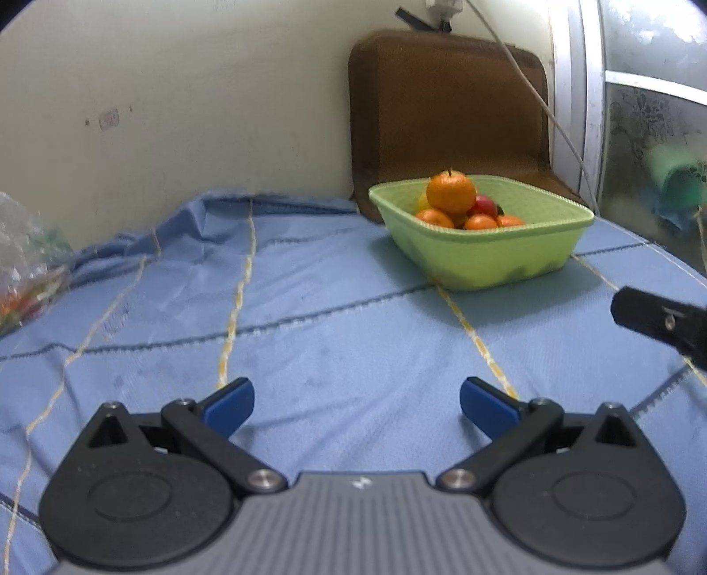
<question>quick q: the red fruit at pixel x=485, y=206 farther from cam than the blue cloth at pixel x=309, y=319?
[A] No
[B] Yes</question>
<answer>[B]</answer>
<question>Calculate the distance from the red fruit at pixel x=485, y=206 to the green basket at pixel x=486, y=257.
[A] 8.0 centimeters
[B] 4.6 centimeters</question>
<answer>[A]</answer>
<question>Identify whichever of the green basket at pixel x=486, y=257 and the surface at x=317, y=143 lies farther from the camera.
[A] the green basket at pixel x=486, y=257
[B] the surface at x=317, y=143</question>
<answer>[B]</answer>
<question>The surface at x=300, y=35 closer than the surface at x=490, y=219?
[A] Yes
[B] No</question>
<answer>[B]</answer>
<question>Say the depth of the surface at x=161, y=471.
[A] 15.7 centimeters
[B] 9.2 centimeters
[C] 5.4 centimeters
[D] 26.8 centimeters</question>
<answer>[C]</answer>
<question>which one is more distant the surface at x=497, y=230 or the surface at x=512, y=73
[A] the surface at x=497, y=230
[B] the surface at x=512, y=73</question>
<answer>[B]</answer>
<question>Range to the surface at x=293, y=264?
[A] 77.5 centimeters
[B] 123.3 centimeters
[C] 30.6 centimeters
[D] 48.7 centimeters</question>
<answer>[C]</answer>
